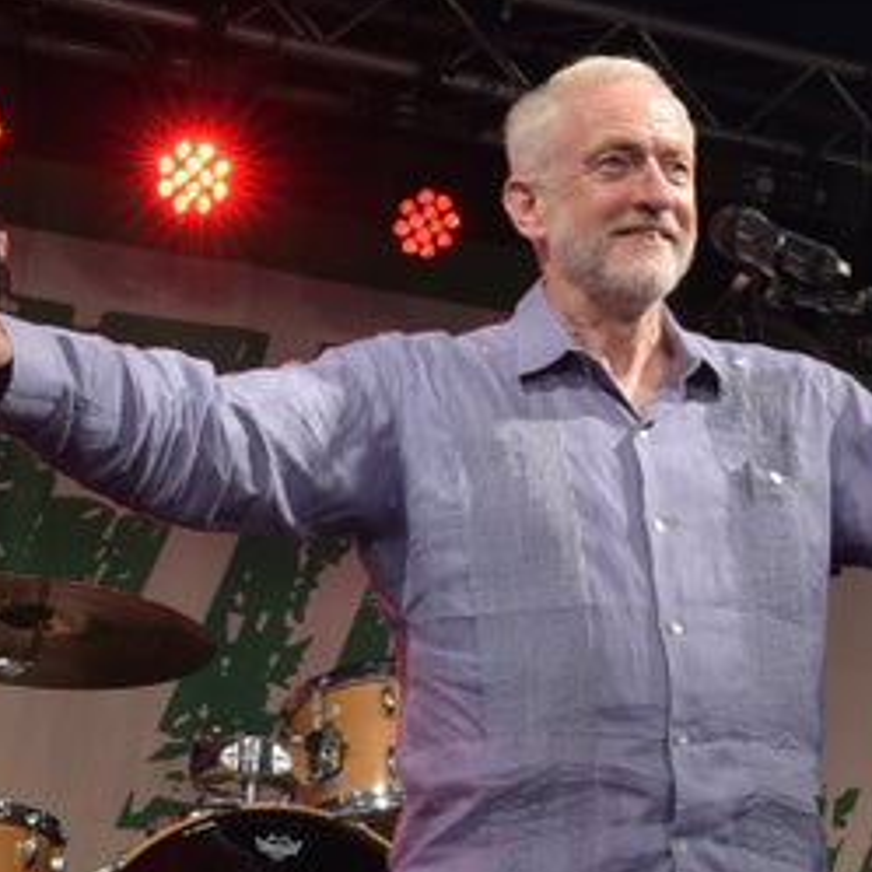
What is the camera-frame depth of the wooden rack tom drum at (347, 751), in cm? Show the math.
Edges: (379, 670), (379, 832)
Real span across the line of sight ≈ 36.0 cm
Span in pixels = 832 − 670 = 162 px
Focal length ≈ 2240 px
Distance = focal length × real span / span in pixels = 2240 × 36.0 / 162 = 497.8 cm
